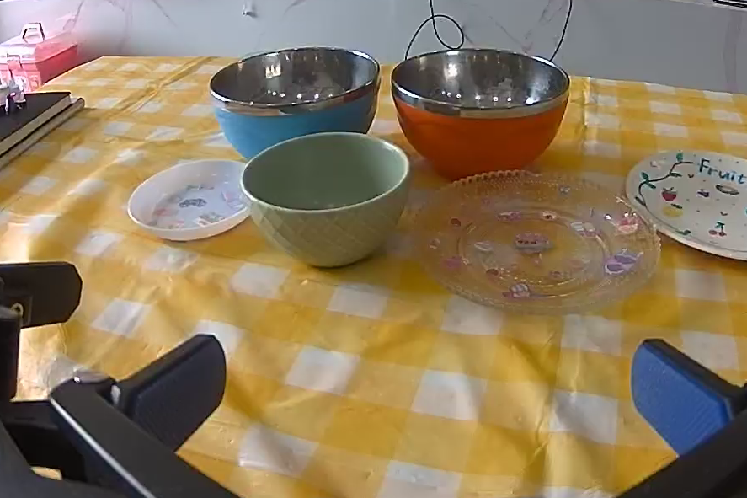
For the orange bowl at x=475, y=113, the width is 11.5 centimeters.
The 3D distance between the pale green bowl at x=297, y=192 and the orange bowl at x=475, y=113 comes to 12.3 centimeters.
